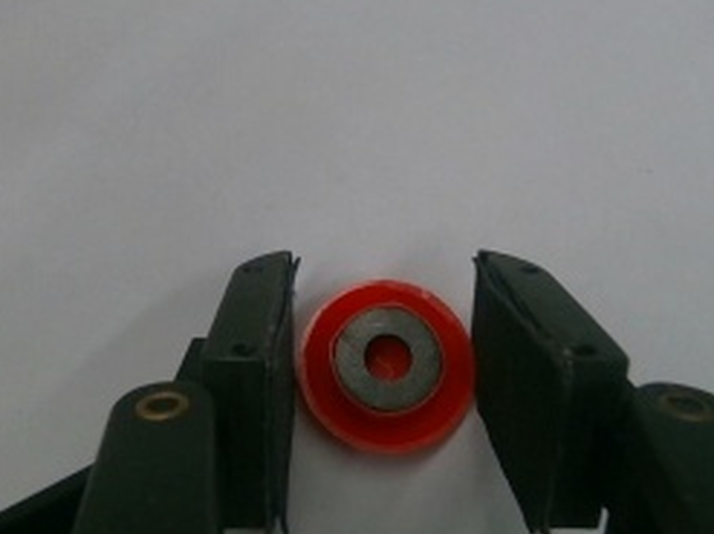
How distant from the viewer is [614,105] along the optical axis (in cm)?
13.9

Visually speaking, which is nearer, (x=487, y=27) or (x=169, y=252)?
(x=169, y=252)

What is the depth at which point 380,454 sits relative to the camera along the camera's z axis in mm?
106

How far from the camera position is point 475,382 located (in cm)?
9.6

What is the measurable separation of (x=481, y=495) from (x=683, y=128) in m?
0.09

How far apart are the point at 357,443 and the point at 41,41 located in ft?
0.36

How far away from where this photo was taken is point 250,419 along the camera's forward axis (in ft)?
0.23

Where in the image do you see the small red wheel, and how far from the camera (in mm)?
[385,365], 108 mm

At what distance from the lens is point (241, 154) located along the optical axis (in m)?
0.13

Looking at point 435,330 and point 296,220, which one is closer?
point 435,330

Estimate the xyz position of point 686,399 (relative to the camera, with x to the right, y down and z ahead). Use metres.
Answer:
(0.036, 0.015, 0.072)

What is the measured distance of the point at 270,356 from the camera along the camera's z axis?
0.238ft

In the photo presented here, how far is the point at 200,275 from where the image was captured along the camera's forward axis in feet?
0.38

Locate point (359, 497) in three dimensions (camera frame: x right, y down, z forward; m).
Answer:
(0.000, 0.038, 0.103)

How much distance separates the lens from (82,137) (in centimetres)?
12.5

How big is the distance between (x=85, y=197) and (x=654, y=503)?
10.7cm

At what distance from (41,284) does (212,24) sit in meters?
0.07

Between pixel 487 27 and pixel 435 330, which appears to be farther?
pixel 487 27
